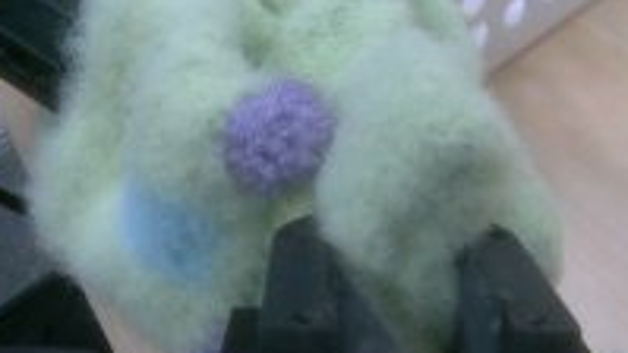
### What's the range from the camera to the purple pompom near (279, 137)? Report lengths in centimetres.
9.5 centimetres

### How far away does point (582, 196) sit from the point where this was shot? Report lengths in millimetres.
199 millimetres

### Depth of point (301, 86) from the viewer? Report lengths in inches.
3.9 inches

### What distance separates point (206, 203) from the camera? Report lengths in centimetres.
9.8 centimetres

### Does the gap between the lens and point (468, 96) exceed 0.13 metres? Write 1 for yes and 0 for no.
0

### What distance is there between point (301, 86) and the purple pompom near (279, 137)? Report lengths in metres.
0.009 metres

